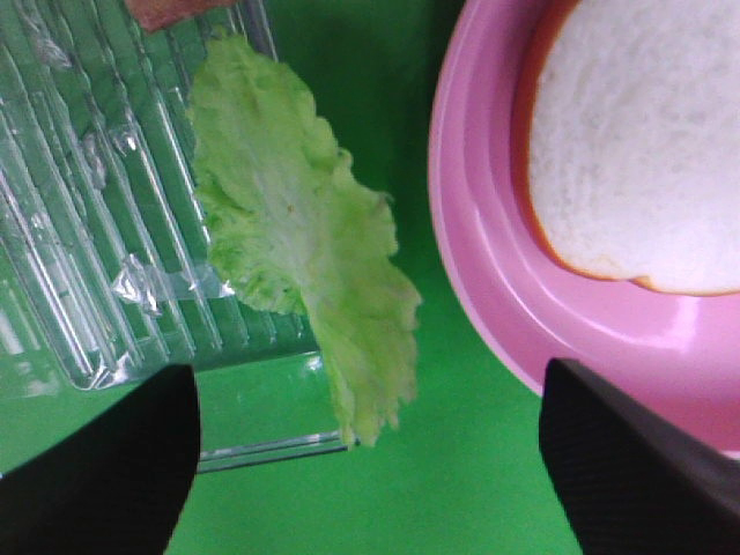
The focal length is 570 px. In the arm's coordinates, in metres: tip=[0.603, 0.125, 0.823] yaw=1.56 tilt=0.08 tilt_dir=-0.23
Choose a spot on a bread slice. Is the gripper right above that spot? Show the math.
Bread slice: at (626, 124)
Going straight down, the gripper lands at: (367, 368)
Gap right in the picture ≈ 0.072 m
Gap up in the picture ≈ 0.046 m
Picture right, in the arm's axes = (cos(yaw), sin(yaw)) = (cos(1.56), sin(1.56)) = (0.011, 1.000)
Picture up, in the arm's axes = (-sin(yaw), cos(yaw)) = (-1.000, 0.011)
Move = gap right · picture right + gap up · picture up = 0.072 · (0.011, 1.000) + 0.046 · (-1.000, 0.011) = (-0.045, 0.073) m
Goal = tip + move = (0.603, 0.125) + (-0.045, 0.073) = (0.558, 0.198) m
Length of the move = √((-0.045)² + 0.073²) = 0.086 m
Lined up (within 0.02 m)? 0.086 ≥ 0.02, so no
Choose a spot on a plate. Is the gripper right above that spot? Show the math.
Plate: at (664, 347)
Going straight down, the gripper lands at: (367, 368)
Gap right in the picture ≈ 0.106 m
Gap up in the picture ≈ -0.035 m, ignoring height (the point only appears above the landing spot because of the viewpoint)
Picture right, in the arm's axes = (cos(yaw), sin(yaw)) = (cos(1.56), sin(1.56)) = (0.011, 1.000)
Picture up, in the arm's axes = (-sin(yaw), cos(yaw)) = (-1.000, 0.011)
Move = gap right · picture right + gap up · picture up = 0.106 · (0.011, 1.000) + (-0.035) · (-1.000, 0.011) = (0.036, 0.106) m
Goal = tip + move = (0.603, 0.125) + (0.036, 0.106) = (0.639, 0.231) m
Length of the move = √(0.036² + 0.106²) = 0.112 m
Lined up (within 0.02 m)? 0.112 ≥ 0.02, so no
